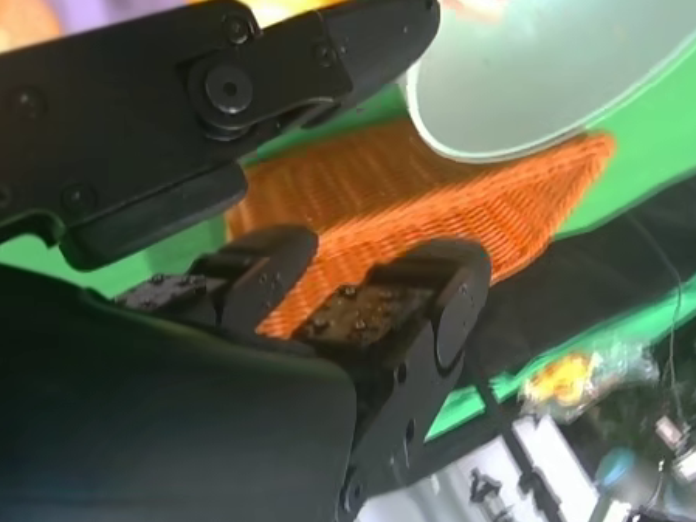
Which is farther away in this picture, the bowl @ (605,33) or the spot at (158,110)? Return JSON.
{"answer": "bowl @ (605,33)"}
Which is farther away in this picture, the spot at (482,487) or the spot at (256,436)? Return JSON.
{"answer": "spot at (482,487)"}
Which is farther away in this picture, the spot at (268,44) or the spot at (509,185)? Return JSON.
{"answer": "spot at (509,185)"}
